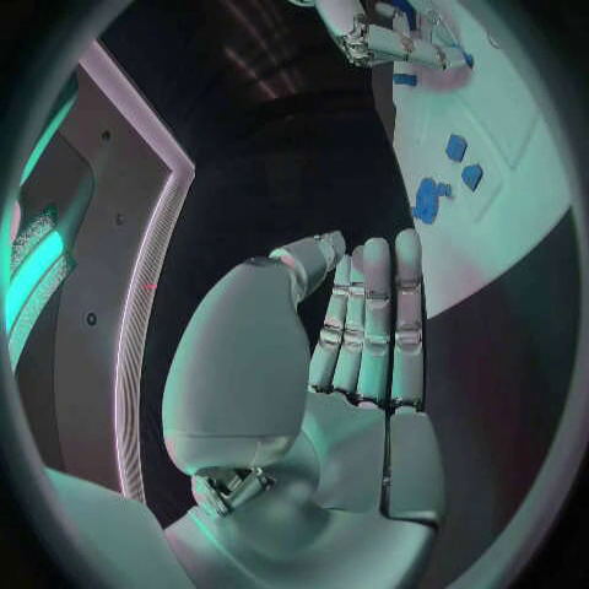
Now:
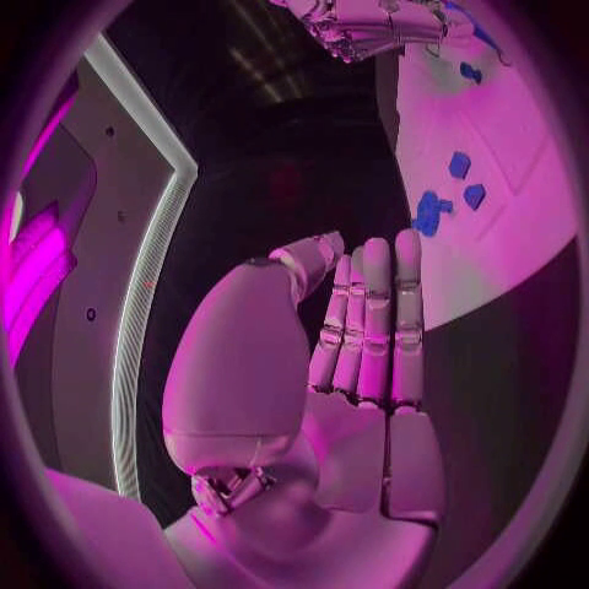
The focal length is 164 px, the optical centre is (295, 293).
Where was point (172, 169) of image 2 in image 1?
[169, 171]
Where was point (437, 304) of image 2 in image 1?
[437, 291]
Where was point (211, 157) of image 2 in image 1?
[208, 157]
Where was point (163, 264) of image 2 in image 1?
[163, 265]
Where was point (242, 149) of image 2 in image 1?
[239, 147]
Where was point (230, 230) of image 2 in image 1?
[228, 228]
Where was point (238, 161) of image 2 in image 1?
[235, 160]
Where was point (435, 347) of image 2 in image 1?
[437, 336]
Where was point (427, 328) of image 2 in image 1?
[427, 317]
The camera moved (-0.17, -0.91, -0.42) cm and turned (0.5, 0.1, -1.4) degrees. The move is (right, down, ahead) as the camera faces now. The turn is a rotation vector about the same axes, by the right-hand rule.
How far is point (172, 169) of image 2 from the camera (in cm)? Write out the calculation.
Same point in image 1: (169, 171)
Lens distortion: too large to triangulate
Estimated depth ≈ 121.2 cm
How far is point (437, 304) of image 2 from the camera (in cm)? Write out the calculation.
Same point in image 1: (437, 291)
Lens distortion: too large to triangulate
Estimated depth ≈ 21.2 cm
